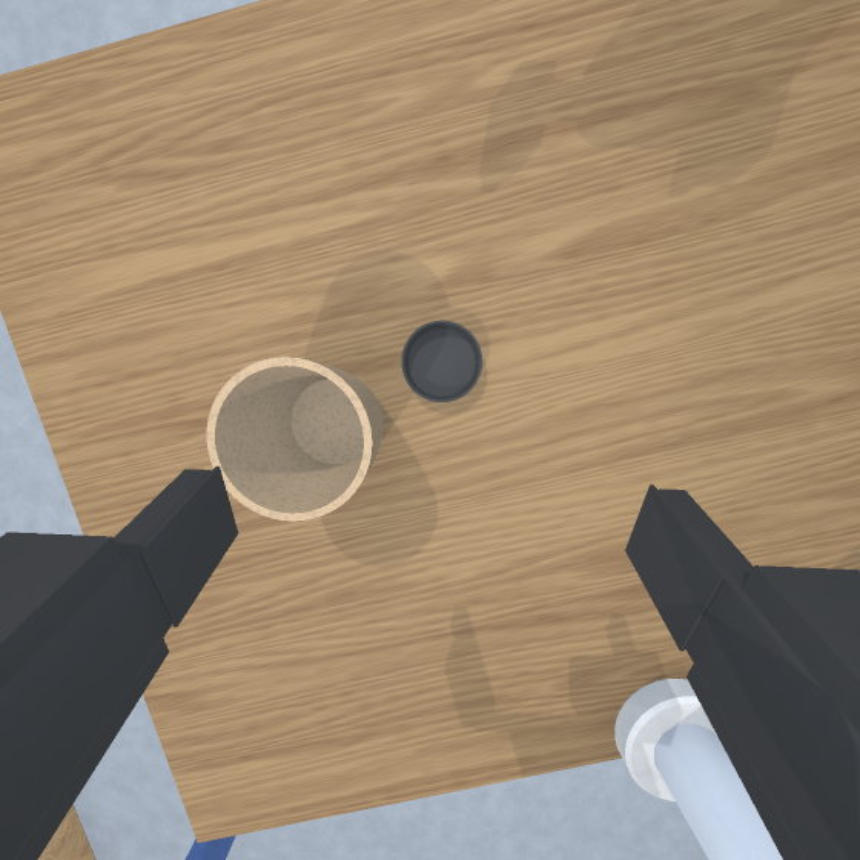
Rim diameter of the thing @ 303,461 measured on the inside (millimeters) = 73
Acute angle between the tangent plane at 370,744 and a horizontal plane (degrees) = 0
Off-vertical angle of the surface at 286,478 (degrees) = 4
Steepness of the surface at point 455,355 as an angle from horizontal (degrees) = 0
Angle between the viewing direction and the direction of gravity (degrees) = 7
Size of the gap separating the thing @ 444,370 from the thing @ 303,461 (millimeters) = 23
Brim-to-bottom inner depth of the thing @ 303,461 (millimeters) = 86
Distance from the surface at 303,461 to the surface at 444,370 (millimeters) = 116
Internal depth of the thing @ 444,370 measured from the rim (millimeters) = 12
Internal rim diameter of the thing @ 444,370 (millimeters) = 51
